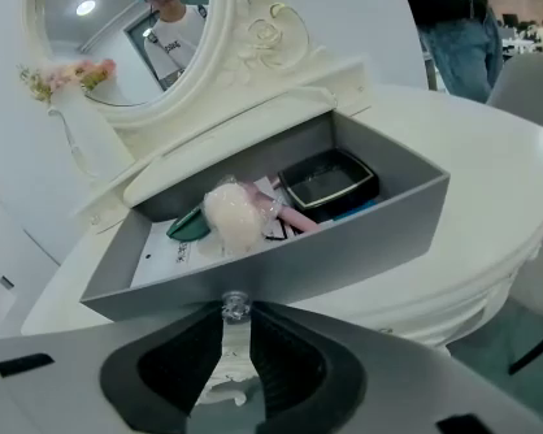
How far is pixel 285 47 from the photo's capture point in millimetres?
316

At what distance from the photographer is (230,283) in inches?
4.41

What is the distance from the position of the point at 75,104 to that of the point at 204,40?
0.992 feet

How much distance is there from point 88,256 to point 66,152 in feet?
1.033

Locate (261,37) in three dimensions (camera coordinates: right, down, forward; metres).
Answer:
(-0.007, -0.344, 0.295)

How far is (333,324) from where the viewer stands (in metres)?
0.080

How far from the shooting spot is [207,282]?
10.9 cm

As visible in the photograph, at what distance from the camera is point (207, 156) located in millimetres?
190

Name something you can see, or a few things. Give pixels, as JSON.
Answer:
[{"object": "black case", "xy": [330, 179]}, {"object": "dressing table", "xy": [502, 182]}, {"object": "pale fluffy puff", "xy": [229, 215]}, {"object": "drawer", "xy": [347, 222]}, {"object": "small clear knob", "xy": [234, 303]}]

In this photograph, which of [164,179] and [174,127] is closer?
[164,179]

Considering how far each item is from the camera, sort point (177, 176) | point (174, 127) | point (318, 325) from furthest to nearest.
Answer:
point (174, 127) > point (177, 176) > point (318, 325)

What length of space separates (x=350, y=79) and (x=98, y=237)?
2.148ft

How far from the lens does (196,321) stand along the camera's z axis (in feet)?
0.252

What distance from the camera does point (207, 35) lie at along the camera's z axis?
0.281 metres

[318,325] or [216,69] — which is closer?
[318,325]

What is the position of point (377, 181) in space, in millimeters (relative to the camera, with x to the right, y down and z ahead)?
(88, -29, 155)

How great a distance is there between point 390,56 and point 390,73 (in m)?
0.042

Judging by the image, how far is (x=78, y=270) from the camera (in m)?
0.311
